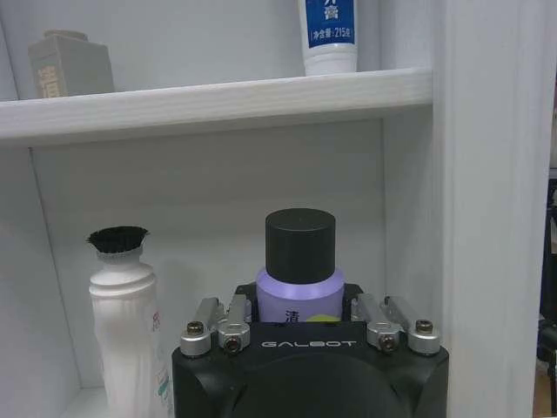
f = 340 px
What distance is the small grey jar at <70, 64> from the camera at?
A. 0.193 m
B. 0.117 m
A. 0.193 m
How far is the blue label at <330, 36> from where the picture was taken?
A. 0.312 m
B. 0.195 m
B. 0.195 m
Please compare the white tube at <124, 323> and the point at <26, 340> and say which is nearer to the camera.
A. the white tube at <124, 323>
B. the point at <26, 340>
A. the white tube at <124, 323>
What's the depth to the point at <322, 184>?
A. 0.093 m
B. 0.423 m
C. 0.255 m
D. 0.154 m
C. 0.255 m
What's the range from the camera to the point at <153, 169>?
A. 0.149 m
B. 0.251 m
B. 0.251 m
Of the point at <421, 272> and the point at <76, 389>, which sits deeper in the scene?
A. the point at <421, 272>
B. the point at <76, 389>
B. the point at <76, 389>
